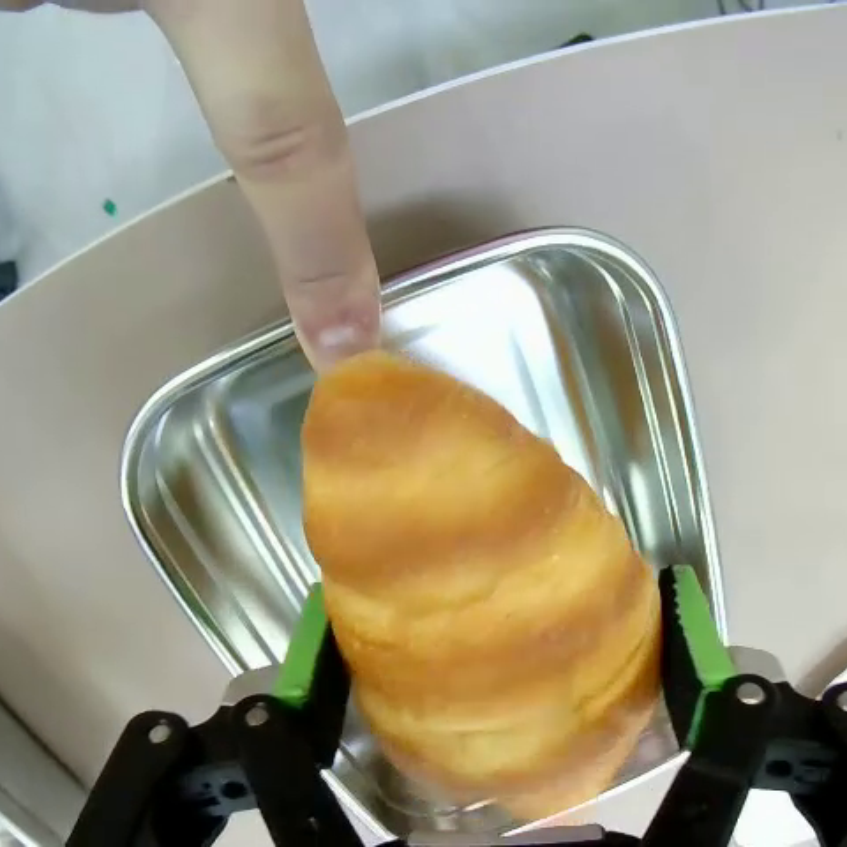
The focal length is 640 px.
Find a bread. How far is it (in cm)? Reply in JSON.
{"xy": [493, 600], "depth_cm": 10.0}
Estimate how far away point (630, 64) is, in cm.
16.0
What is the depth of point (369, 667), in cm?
10.8
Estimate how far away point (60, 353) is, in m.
0.160
